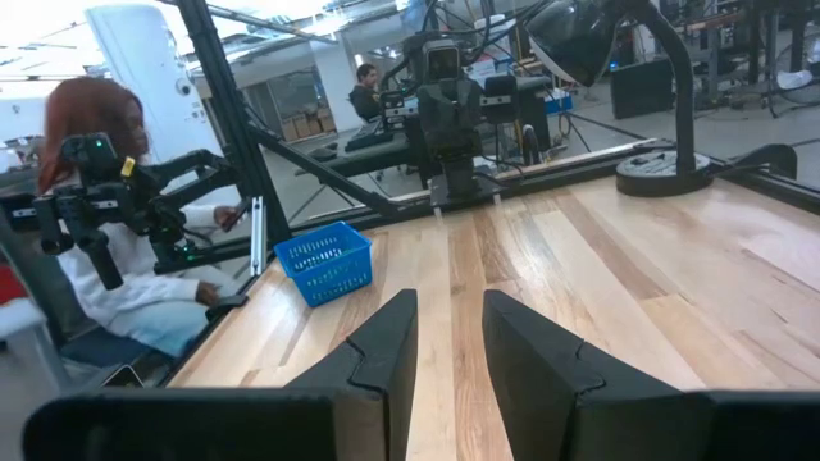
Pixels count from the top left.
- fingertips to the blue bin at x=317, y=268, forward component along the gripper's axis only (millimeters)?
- 375 millimeters
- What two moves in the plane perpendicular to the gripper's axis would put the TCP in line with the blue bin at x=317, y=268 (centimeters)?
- 12.8 centimeters left, 16.9 centimeters down
